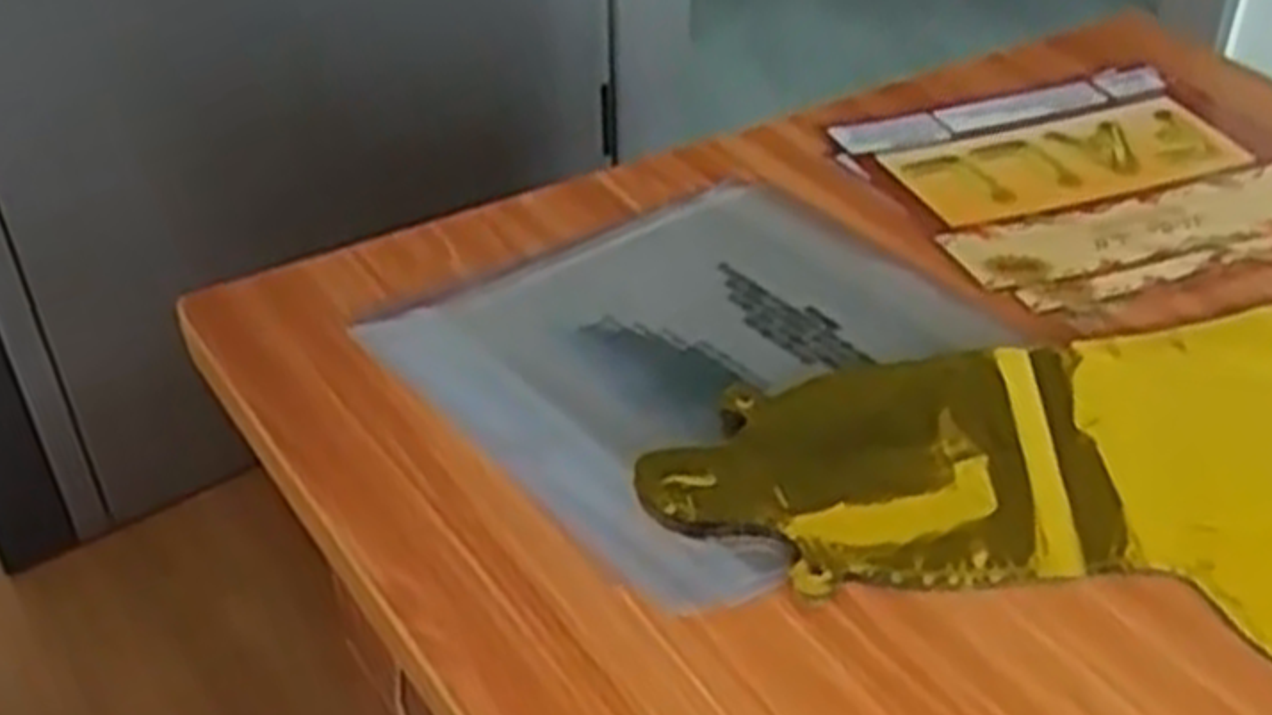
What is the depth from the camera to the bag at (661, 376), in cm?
54.3
